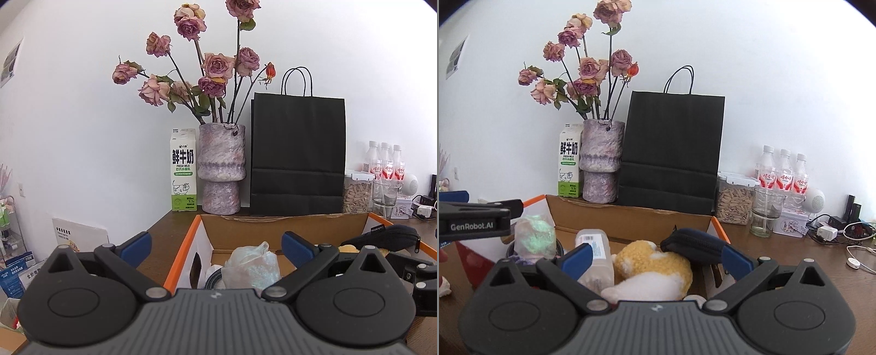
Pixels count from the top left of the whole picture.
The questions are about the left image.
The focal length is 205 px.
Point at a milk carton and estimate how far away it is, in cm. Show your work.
Pixel: (184, 169)
Edge pixels: (182, 129), (184, 211)
Size in pixels = √((184 - 182)² + (211 - 129)²) = 82 px
Real size ≈ 23.3 cm
Distance from the camera = focal length · real size / size in pixels = 205 · 23.3 / 82 = 58.2 cm
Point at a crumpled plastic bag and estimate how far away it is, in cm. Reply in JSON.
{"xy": [254, 265], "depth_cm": 18.0}
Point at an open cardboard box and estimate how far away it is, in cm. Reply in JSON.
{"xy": [273, 232], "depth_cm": 32.9}
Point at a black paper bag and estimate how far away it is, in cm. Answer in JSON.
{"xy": [297, 153], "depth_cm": 48.8}
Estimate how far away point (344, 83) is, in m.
0.519
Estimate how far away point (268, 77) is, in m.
0.371
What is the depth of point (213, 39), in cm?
56.3
